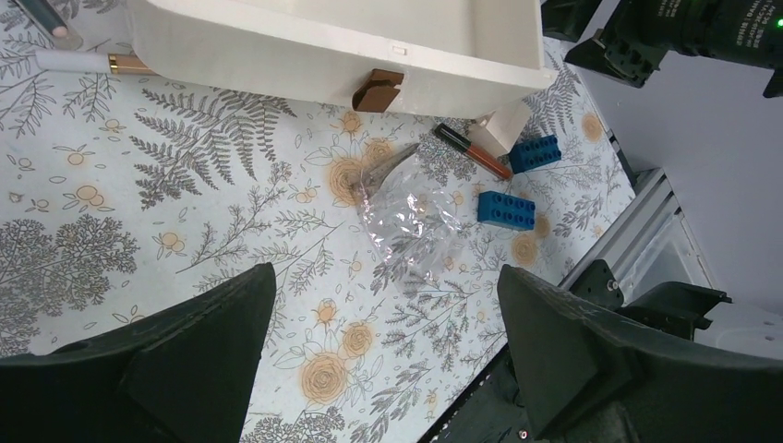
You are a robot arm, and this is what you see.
How far away is the open drawer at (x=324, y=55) from the hand's fingertips?
[1] 8.4 cm
[2] 13.2 cm
2

